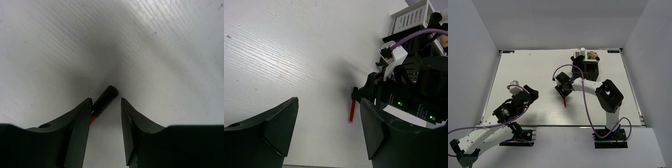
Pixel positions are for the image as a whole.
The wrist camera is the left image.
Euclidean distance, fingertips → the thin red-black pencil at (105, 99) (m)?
0.003 metres
